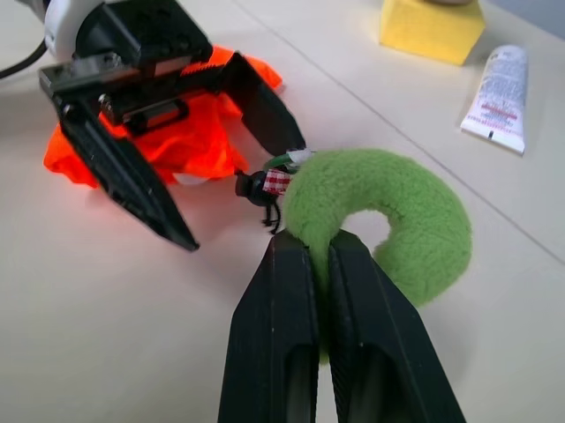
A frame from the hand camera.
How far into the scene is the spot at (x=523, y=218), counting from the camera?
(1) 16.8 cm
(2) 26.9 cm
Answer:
2
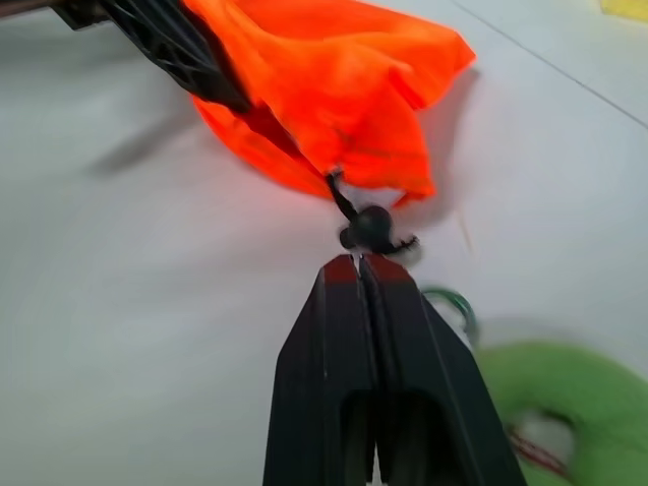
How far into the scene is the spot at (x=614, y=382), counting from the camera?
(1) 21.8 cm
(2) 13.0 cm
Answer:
2
